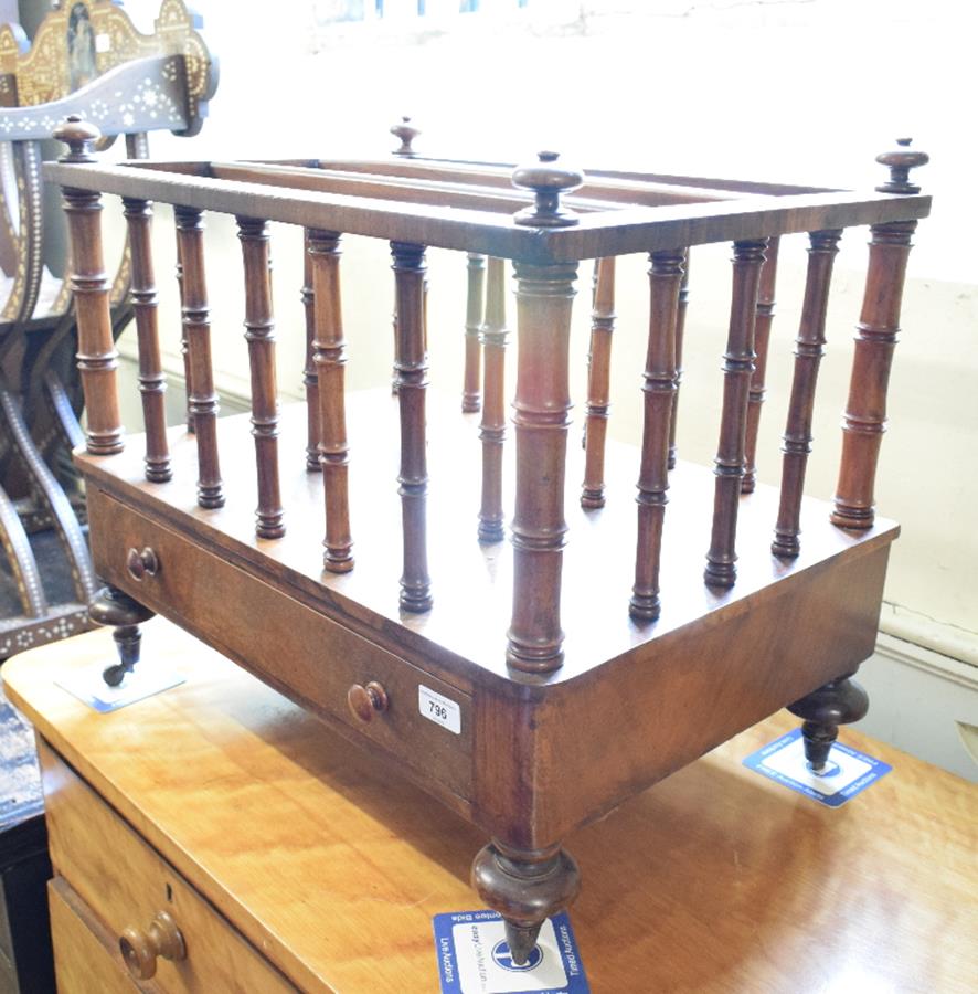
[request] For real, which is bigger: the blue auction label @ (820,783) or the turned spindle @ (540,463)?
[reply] the turned spindle
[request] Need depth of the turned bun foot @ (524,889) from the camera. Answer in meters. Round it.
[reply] 1.3 metres
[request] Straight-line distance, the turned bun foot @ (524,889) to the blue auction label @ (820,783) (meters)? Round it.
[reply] 0.4 metres
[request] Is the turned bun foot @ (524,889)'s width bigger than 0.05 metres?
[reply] yes
